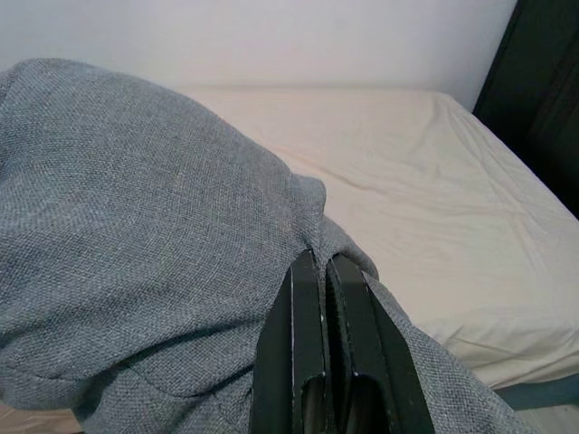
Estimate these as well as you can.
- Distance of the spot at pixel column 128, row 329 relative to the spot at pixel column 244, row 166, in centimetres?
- I get 6.6 cm.
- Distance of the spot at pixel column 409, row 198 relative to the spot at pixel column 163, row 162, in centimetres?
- I get 69.4 cm.
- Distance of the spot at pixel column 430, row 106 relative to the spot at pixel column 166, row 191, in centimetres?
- I get 108.3 cm.
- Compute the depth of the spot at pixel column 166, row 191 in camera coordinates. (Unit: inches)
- I'd estimate 4.3 in.
